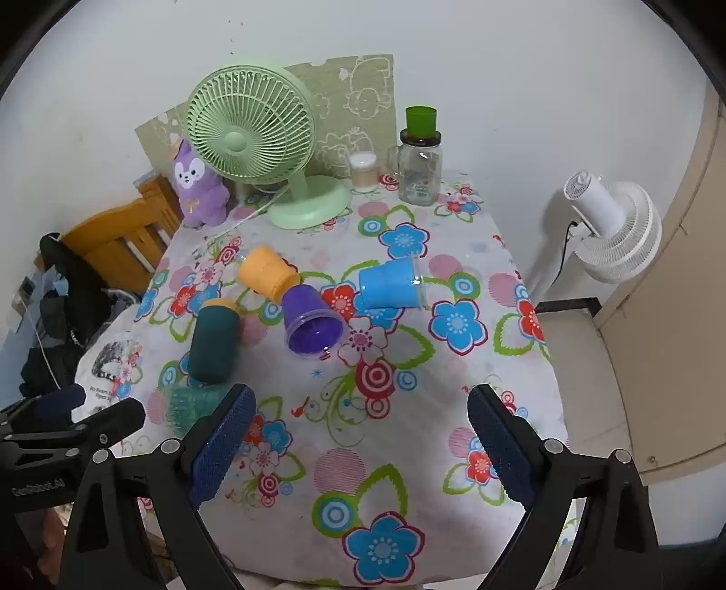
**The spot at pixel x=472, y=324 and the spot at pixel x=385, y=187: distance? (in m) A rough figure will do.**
I'd say 0.36 metres.

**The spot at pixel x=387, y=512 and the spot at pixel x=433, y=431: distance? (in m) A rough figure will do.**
I'd say 0.11 metres.

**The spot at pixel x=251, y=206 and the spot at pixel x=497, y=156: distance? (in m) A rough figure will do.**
I'd say 0.59 metres.

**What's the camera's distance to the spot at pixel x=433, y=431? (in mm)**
I'd estimate 286 millimetres.

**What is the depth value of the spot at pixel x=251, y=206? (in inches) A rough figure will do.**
Somewhere near 23 inches.

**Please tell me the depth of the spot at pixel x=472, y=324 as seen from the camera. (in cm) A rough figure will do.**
It's about 35 centimetres away.

